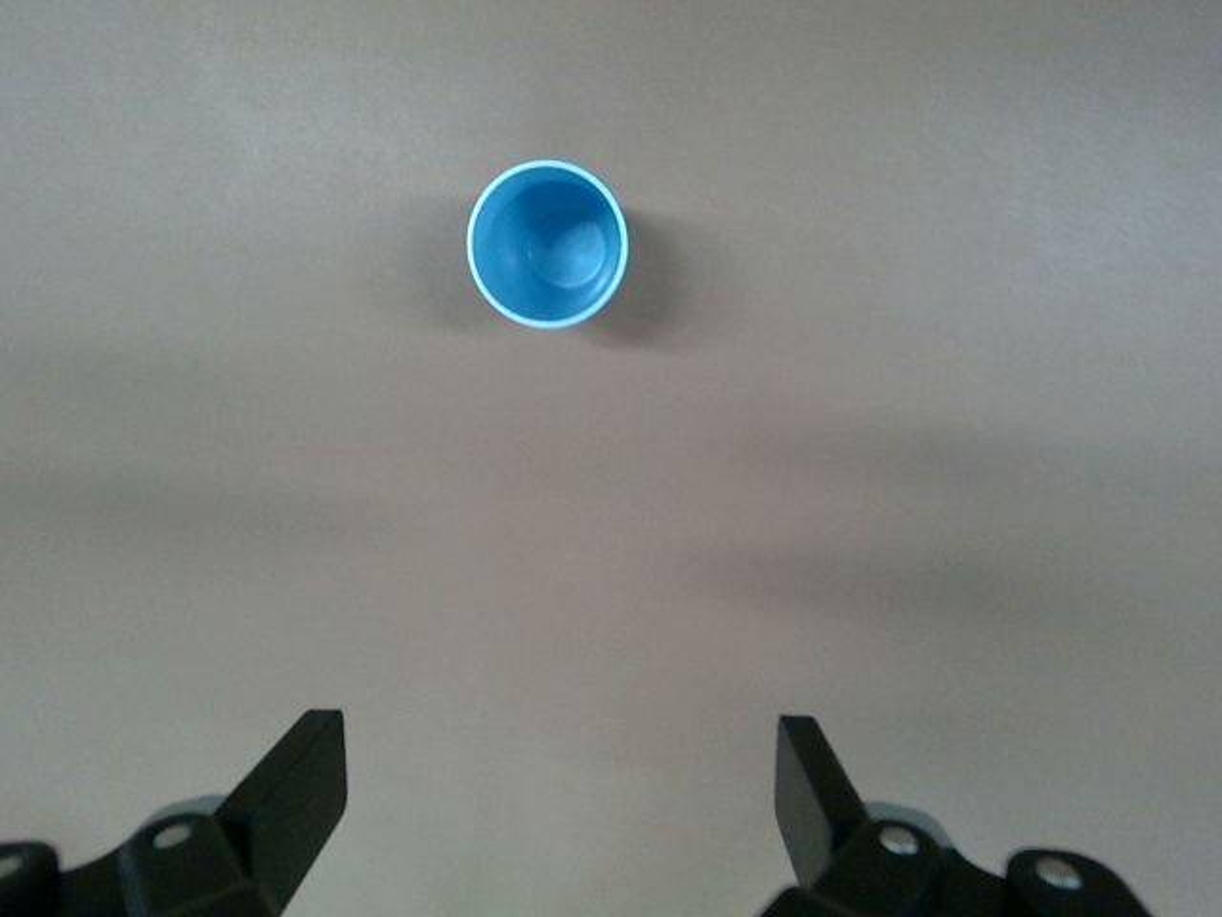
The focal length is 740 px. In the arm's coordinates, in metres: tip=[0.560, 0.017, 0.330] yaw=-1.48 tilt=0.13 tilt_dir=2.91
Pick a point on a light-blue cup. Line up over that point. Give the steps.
Light-blue cup: at (545, 230)
Spot straight below the gripper: (615, 431)
Gap right in the image ≈ -0.042 m
Gap up in the image ≈ 0.127 m
Image right, in the arm's axes = (cos(yaw), sin(yaw)) = (cos(-1.48), sin(-1.48)) = (0.091, -0.996)
Image up, in the arm's axes = (-sin(yaw), cos(yaw)) = (0.996, 0.091)
Move = gap right × image right + gap up × image up = -0.042 × (0.091, -0.996) + 0.127 × (0.996, 0.091) = (0.123, 0.053) m
New position = tip + move = (0.560, 0.017) + (0.123, 0.053) = (0.683, 0.070) m
Length of the move = √(0.123² + 0.053²) = 0.134 m
Lined up to begin with (within 0.02 m)? 0.134 ≥ 0.02, so no
